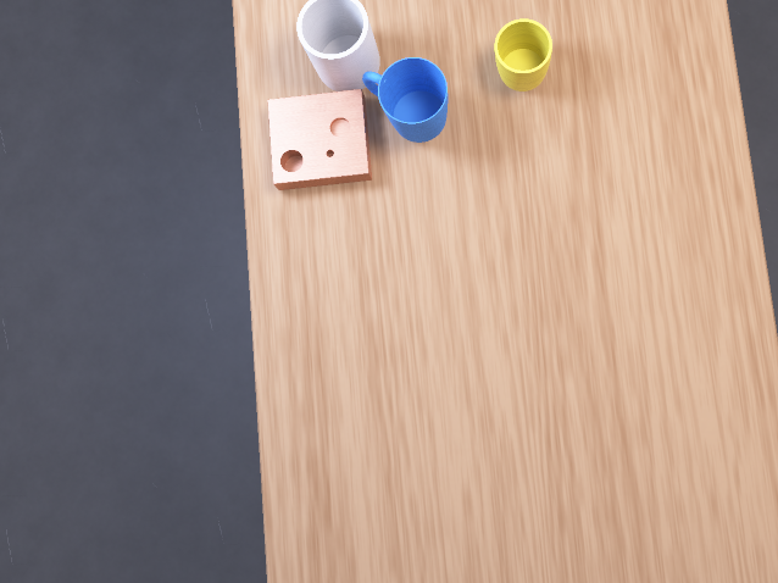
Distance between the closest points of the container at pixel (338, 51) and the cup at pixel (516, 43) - 128 mm
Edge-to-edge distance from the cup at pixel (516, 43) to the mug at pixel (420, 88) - 60 mm
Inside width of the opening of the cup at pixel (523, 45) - 54 mm
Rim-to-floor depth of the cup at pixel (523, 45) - 60 mm
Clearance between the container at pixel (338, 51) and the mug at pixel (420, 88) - 7 mm
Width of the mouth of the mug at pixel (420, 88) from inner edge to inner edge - 69 mm
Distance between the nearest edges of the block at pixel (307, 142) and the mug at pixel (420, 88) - 8 mm
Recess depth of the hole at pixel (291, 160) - 22 mm
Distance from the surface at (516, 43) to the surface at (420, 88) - 116 mm
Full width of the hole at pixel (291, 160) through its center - 25 mm
